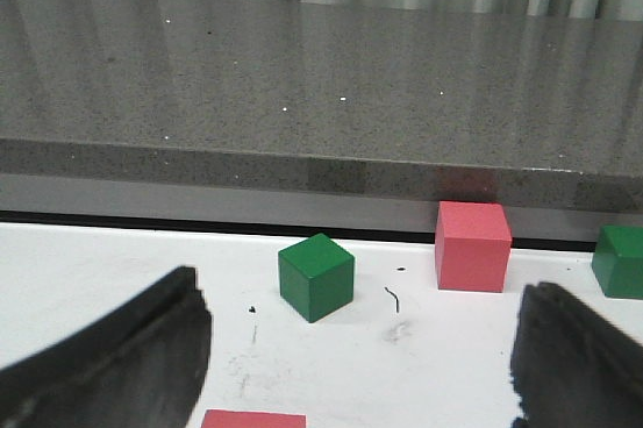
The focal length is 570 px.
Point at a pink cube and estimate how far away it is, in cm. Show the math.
Position in the image: (473, 235)
Endpoints: (470, 290), (475, 202)
Size in the image = √((475 − 470)² + (290 − 202)²) = 88 px
Real size ≈ 8.3 cm
Depth = focal length × real size ÷ size in the image = 570 × 8.3 ÷ 88 = 53.8 cm
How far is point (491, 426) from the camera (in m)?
0.404
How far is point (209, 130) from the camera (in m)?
0.579
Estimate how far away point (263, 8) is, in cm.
102.0
